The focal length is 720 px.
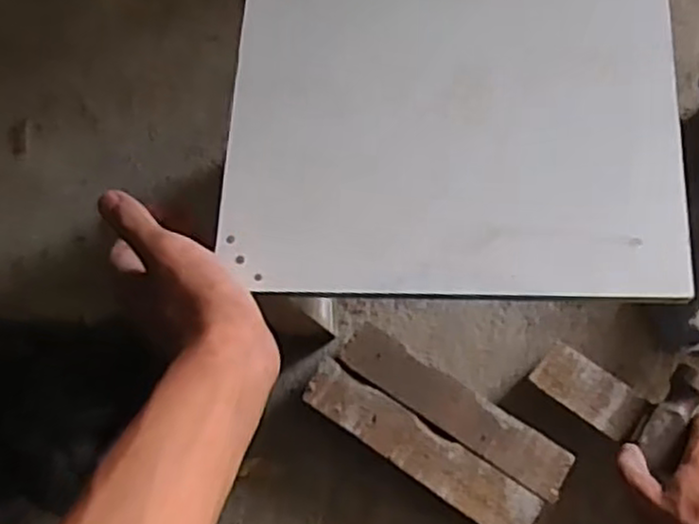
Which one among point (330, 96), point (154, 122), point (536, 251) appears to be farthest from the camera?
point (154, 122)

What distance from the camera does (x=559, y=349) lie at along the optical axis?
0.552 meters

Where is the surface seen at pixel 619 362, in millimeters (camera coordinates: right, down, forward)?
(226, 85, 579)

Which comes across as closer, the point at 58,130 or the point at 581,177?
the point at 581,177

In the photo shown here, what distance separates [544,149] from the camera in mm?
427

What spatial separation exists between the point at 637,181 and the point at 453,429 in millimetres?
243

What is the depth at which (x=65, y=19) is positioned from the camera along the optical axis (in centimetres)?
76.8

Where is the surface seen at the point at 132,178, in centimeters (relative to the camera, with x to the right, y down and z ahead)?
(-19.7, -7.9, 70.0)

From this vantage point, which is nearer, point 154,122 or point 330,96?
point 330,96

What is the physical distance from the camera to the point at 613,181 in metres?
0.411

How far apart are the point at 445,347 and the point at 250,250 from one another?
0.239 metres

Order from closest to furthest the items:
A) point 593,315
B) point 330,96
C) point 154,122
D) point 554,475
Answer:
point 330,96 → point 554,475 → point 593,315 → point 154,122

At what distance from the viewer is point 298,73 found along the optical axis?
45.7 centimetres

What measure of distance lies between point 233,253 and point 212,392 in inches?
3.69

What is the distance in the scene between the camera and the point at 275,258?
427 millimetres

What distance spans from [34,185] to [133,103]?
4.69 inches

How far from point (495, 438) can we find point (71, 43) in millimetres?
569

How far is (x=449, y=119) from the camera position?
44.4cm

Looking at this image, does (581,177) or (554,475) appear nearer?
(581,177)

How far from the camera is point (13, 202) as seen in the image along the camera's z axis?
70.6cm

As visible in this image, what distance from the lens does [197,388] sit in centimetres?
36.1

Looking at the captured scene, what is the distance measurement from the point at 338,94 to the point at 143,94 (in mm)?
349

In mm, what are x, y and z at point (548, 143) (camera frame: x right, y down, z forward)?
(123, -73, 428)
